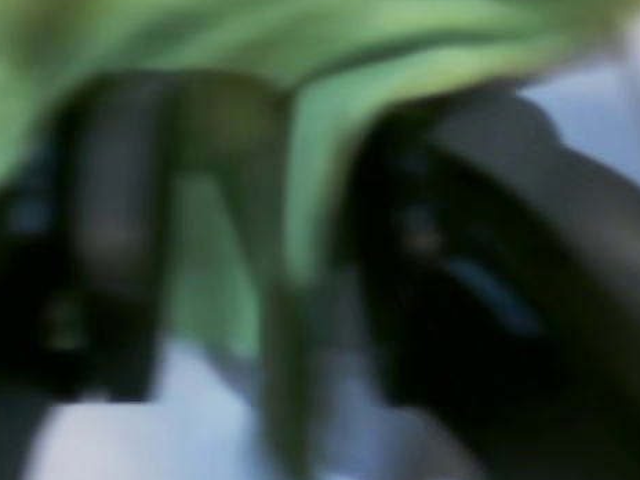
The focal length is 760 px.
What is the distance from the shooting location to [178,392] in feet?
0.54

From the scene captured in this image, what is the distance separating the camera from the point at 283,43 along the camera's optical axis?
108 mm

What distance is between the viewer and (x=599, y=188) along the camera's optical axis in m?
0.10

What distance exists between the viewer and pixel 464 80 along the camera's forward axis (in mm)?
99

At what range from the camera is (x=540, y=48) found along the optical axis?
95mm

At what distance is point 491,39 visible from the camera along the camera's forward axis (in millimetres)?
97

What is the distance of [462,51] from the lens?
9.8 cm

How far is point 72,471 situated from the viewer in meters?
0.20

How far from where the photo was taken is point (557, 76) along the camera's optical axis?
0.10 metres

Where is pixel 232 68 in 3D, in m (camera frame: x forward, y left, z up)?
(0.111, 0.013, 0.026)
